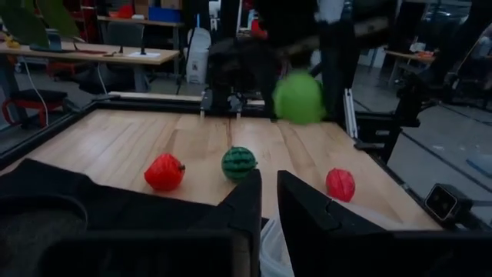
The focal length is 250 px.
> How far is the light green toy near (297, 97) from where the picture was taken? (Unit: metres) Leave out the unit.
0.218
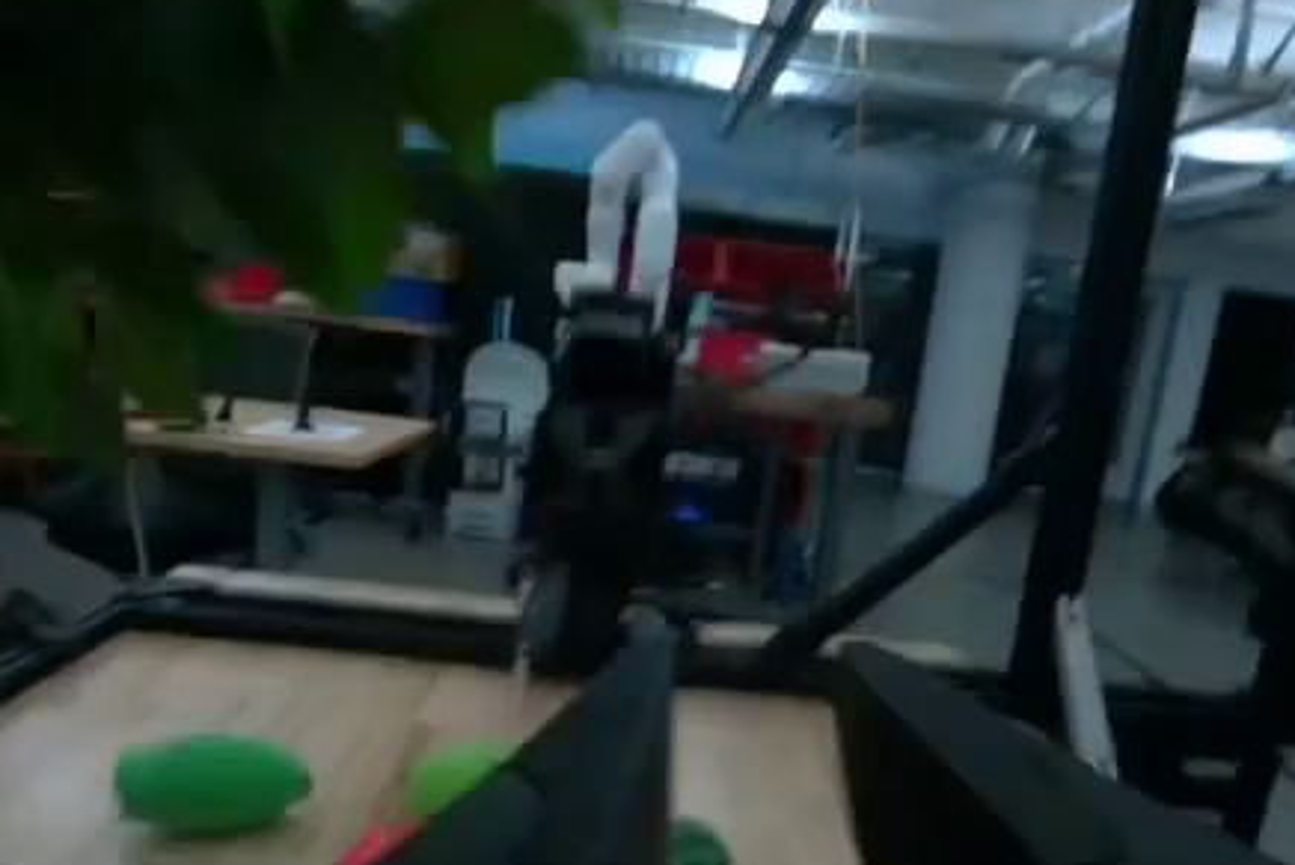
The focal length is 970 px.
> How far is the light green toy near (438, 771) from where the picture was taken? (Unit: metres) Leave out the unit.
0.514
